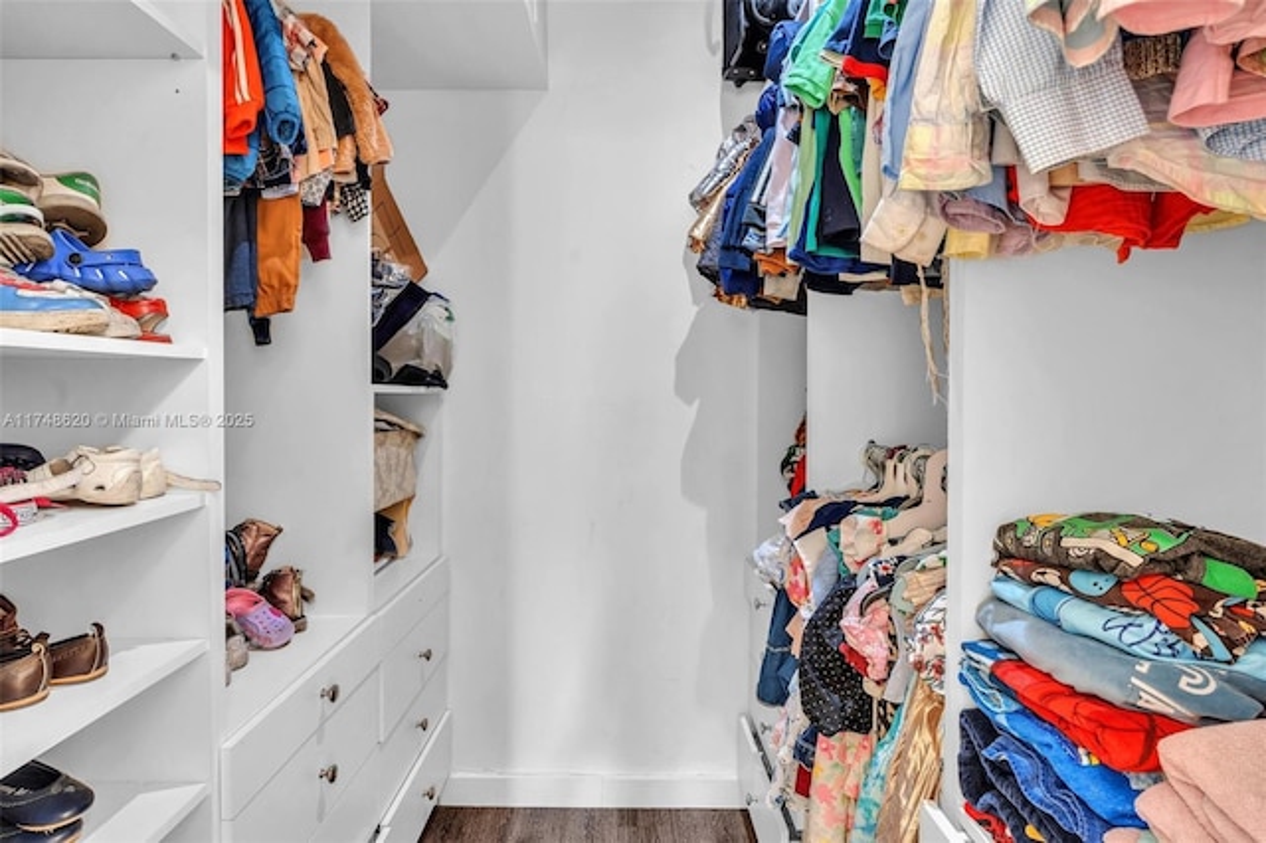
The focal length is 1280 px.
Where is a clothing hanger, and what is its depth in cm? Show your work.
Location: (928, 503)
Edges: (893, 541), (948, 450)
Span in pixels = √((948 − 893)² + (541 − 450)²) = 106 px
Actual span ≈ 15.5 cm
Depth = focal length × actual span ÷ span in pixels = 1280 × 15.5 ÷ 106 = 187.2 cm
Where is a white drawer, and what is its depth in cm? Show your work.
Location: (295, 719)
Edges: (220, 814), (376, 628)
Span in pixels = √((376 − 220)² + (814 − 628)²) = 243 px
Actual span ≈ 35.3 cm
Depth = focal length × actual span ÷ span in pixels = 1280 × 35.3 ÷ 243 = 185.9 cm
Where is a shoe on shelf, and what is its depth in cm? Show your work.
Location: (91, 268)
Edges: (16, 264), (157, 280)
Span in pixels = √((157 − 16)² + (280 − 264)²) = 142 px
Actual span ≈ 17.1 cm
Depth = focal length × actual span ÷ span in pixels = 1280 × 17.1 ÷ 142 = 154.1 cm
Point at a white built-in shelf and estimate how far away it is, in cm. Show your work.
Location: (281, 667)
Edges: (224, 719), (366, 562)
Span in pixels = √((366 − 224)² + (719 − 562)²) = 212 px
Actual span ≈ 32.5 cm
Depth = focal length × actual span ÷ span in pixels = 1280 × 32.5 ÷ 212 = 196.2 cm
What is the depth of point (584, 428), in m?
2.82
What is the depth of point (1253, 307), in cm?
141.7
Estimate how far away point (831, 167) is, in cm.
159.6
